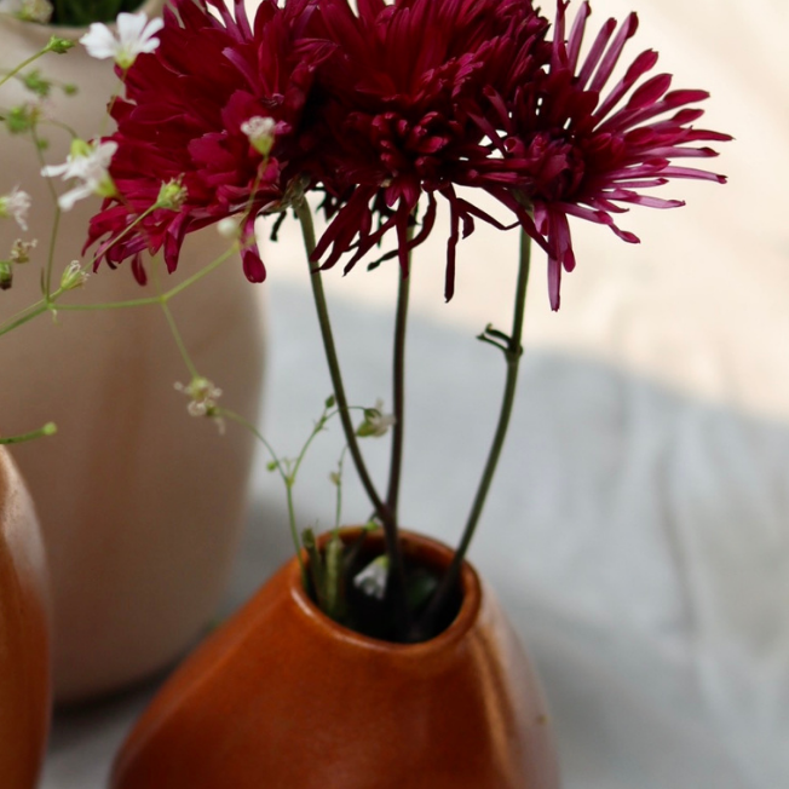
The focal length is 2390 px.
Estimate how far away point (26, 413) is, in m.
0.593
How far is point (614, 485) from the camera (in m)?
0.774
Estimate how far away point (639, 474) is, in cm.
77.6
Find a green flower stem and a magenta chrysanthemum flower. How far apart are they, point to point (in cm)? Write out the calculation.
Green flower stem: at (501, 427), depth: about 50.4 cm
Magenta chrysanthemum flower: at (413, 102), depth: about 45.0 cm
Gap in the image plane: about 6.5 cm
Depth gap = 50.4 - 45.0 = 5.4 cm
Distance = sqrt(gap in the image plane^2 + depth gap^2) = sqrt(6.5^2 + 5.4^2) = 8.5 cm
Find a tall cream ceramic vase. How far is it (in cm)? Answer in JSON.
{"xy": [81, 364], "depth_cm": 58.9}
